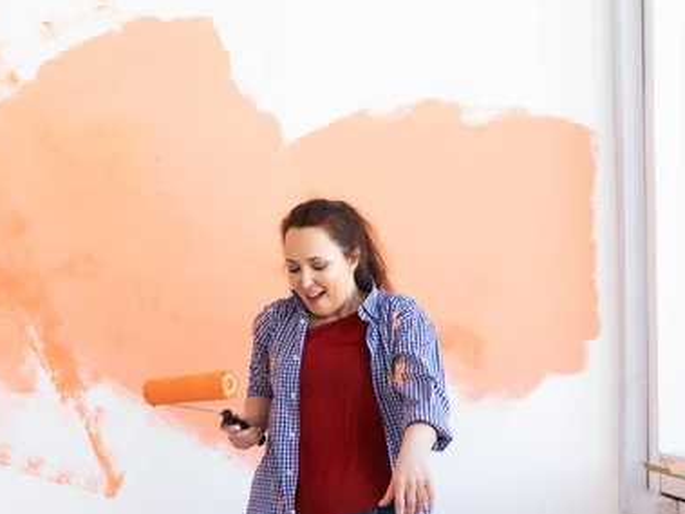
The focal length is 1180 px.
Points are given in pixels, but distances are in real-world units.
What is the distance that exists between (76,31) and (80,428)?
89cm

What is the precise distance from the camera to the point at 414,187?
280 centimetres

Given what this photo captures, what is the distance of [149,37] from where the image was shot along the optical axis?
8.84ft

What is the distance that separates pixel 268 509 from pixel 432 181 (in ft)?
3.38

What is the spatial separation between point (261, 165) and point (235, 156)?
0.20ft

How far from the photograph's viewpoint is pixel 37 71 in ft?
8.62

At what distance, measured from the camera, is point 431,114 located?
2.82 m

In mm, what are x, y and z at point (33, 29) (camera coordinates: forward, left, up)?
(2629, 692, 509)

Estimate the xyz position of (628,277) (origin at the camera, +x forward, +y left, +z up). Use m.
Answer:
(2.84, -0.67, -0.05)

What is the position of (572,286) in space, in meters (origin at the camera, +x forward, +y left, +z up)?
(2.86, -0.55, -0.07)

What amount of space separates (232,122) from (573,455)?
113cm

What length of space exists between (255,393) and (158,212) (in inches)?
24.7

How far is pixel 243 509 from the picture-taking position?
267 cm

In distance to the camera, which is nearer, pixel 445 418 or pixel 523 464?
pixel 445 418

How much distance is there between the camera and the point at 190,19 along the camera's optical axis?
8.90 feet

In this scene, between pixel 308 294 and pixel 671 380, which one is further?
pixel 671 380

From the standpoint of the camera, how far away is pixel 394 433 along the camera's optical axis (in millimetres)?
2072

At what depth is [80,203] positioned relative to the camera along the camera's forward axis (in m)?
2.64

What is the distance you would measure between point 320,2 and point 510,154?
1.88ft

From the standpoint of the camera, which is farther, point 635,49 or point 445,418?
point 635,49

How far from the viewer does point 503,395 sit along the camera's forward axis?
281cm
